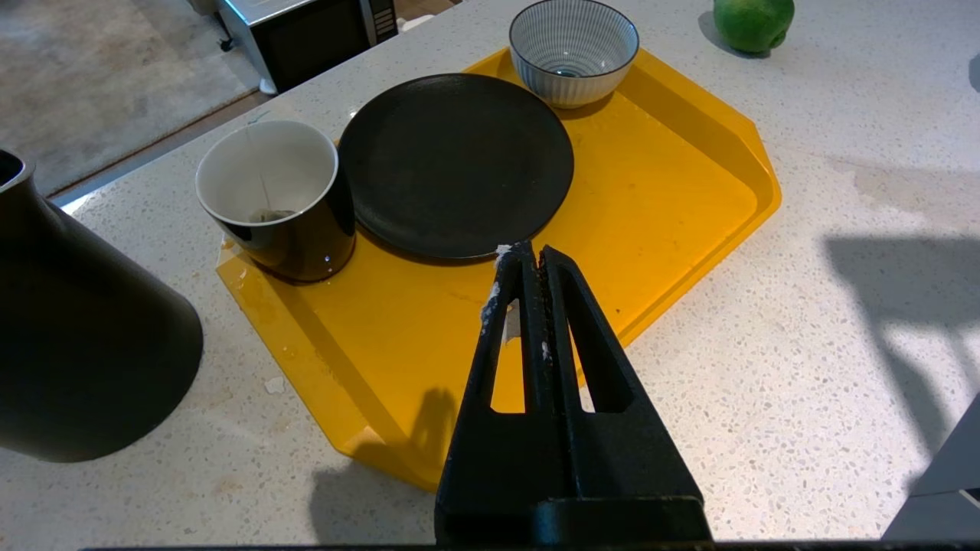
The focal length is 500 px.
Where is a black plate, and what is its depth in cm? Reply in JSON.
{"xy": [457, 163], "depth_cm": 43.7}
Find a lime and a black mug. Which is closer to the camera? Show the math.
Lime: at (767, 25), depth ≈ 49.5 cm
Black mug: at (273, 190), depth ≈ 37.4 cm
Compare the depths: 37.4 < 49.5
Answer: black mug
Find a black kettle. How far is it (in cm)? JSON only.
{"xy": [100, 327], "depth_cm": 27.8}
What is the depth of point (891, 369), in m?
0.361
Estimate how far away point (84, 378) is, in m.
0.278
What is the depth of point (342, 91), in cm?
50.1
